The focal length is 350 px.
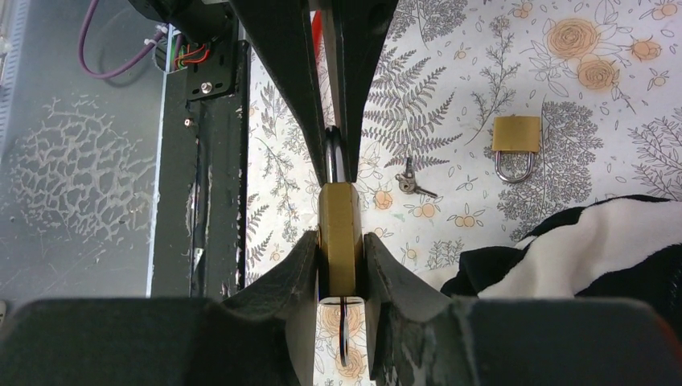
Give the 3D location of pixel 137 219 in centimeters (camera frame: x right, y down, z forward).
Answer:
(-25.9, 2.9, 43.3)

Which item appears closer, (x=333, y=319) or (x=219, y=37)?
(x=333, y=319)

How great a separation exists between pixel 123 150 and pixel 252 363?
1.664 ft

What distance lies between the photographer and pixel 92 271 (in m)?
0.443

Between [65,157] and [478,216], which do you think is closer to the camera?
[478,216]

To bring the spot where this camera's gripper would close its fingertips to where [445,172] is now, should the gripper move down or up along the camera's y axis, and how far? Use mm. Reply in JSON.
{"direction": "up", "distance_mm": 41}

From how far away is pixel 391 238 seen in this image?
1.071 feet

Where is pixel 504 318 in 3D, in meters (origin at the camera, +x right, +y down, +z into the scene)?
(0.015, 0.011, 0.032)

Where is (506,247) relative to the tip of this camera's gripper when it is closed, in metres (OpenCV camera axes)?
(0.125, 0.020, 0.115)

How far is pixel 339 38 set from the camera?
0.106m

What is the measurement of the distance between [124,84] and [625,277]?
597mm

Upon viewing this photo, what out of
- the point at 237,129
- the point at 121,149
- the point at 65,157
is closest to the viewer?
the point at 237,129

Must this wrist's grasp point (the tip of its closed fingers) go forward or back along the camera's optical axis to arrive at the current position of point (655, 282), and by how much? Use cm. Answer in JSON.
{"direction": "forward", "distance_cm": 3.3}

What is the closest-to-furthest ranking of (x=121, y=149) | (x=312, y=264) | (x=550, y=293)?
(x=312, y=264) < (x=550, y=293) < (x=121, y=149)

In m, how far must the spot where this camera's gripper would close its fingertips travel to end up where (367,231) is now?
0.188

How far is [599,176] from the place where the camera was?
27.9 centimetres

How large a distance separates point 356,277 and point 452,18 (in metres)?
0.330

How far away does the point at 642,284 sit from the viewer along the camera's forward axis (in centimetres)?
18.7

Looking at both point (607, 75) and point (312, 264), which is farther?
point (607, 75)

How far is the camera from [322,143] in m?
0.138

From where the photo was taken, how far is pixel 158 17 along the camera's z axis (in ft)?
1.256

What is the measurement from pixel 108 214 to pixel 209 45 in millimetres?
256

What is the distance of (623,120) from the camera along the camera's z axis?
281mm

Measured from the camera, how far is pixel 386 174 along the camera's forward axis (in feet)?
1.116

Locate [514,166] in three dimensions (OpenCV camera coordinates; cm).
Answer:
(14.8, -2.6, 30.2)

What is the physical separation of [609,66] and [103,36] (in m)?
0.657

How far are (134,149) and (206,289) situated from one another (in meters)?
0.223
